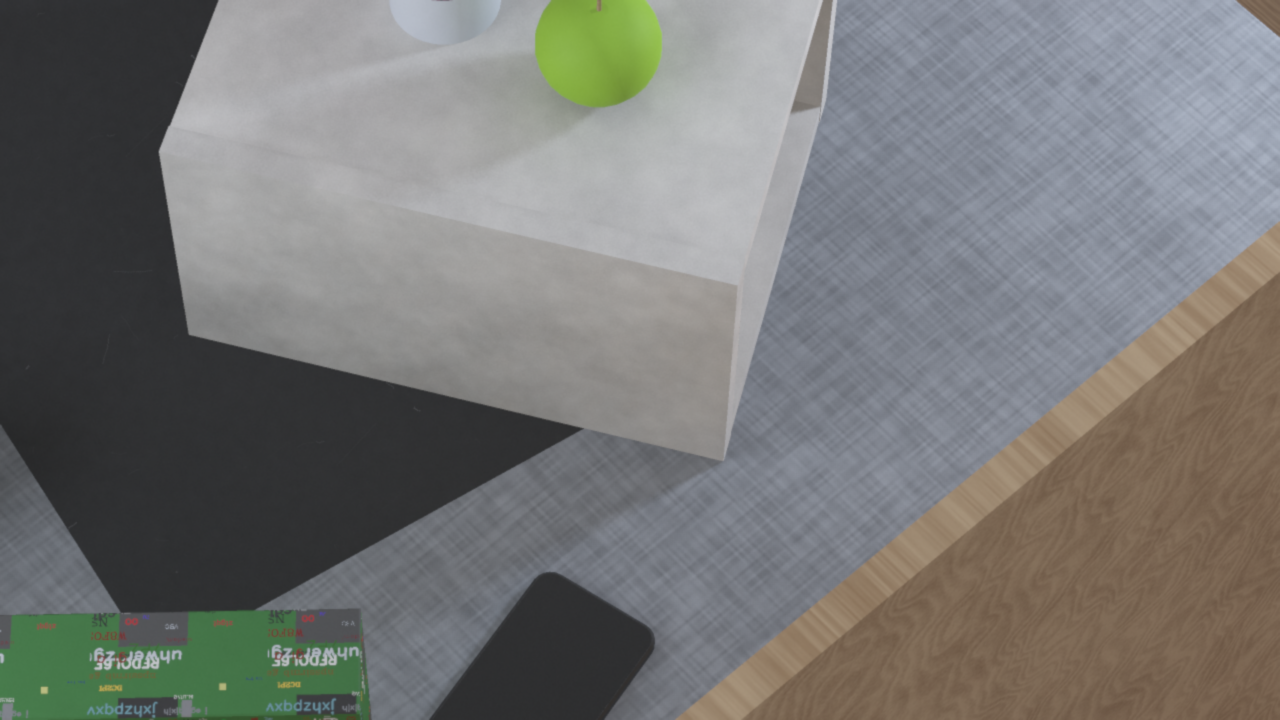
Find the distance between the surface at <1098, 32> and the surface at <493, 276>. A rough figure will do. I'd say 46 centimetres.
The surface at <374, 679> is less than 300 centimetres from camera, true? Yep.
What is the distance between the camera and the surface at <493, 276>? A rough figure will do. Close to 201 centimetres.
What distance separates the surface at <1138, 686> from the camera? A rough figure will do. Its depth is about 224 centimetres.
